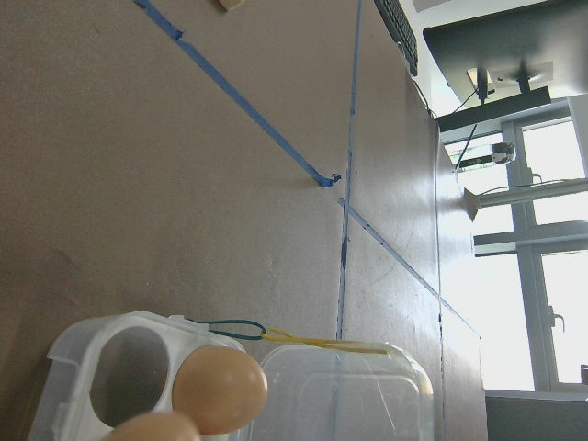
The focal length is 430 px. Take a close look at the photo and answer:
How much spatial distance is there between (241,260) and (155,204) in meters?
0.085

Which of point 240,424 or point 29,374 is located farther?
point 240,424

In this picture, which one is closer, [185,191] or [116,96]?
[116,96]

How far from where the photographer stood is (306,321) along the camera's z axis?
38.3cm

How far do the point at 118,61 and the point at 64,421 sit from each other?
0.618ft

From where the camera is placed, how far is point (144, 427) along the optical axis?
0.103 metres

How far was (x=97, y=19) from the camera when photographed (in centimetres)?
23.6

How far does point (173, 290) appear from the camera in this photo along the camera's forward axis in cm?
25.7

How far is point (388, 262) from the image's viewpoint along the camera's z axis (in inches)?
23.03

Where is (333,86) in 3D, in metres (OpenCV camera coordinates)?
(0.046, -0.162, 0.509)

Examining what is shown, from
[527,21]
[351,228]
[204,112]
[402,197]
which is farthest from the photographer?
[527,21]

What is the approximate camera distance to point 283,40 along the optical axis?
0.419 meters

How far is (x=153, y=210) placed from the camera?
0.252 metres

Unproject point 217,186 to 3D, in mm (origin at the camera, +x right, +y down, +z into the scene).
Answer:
(-55, -26, 304)

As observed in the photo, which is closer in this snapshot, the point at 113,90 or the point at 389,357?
the point at 389,357

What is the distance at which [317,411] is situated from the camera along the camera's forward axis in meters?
0.246

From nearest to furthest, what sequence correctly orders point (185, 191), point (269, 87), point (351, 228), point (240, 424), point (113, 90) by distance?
point (240, 424)
point (113, 90)
point (185, 191)
point (269, 87)
point (351, 228)

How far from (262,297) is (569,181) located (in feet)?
3.526

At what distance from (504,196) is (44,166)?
120.3 centimetres

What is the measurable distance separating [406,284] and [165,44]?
490mm

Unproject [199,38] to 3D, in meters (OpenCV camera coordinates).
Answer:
(-0.069, -0.134, 0.311)

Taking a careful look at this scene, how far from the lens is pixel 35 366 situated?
184 mm

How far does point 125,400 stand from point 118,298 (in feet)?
0.169
